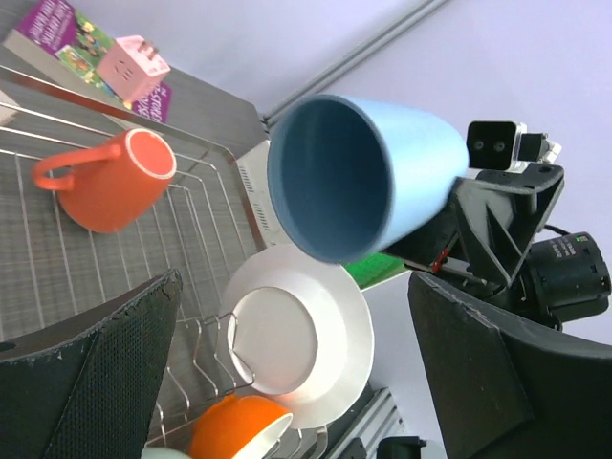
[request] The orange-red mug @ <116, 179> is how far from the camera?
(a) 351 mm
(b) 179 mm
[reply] (a)
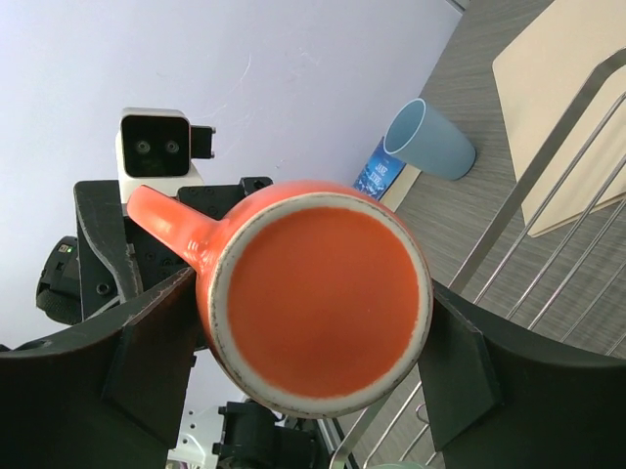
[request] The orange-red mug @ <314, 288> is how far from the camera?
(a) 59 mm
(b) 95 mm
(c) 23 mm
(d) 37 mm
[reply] (b)
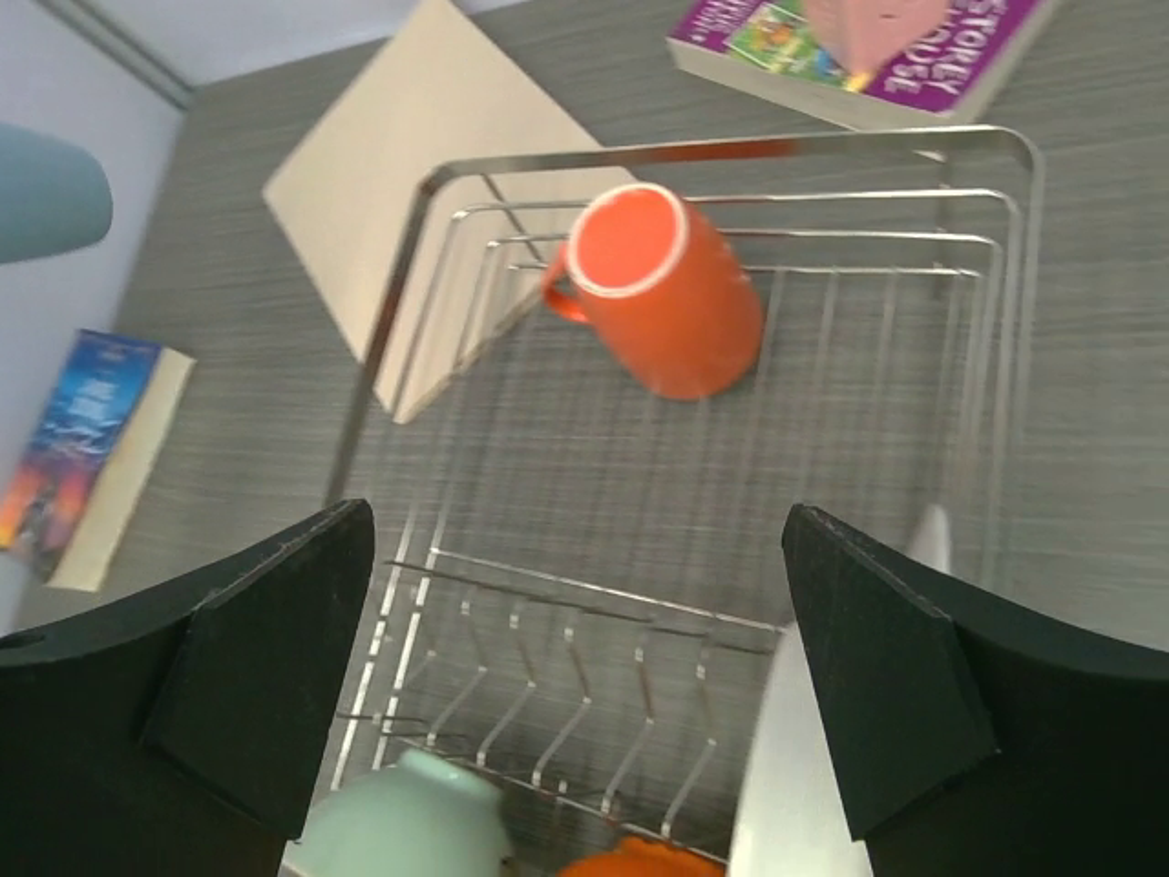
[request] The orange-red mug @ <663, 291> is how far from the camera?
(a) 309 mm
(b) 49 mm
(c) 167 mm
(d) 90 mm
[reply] (a)
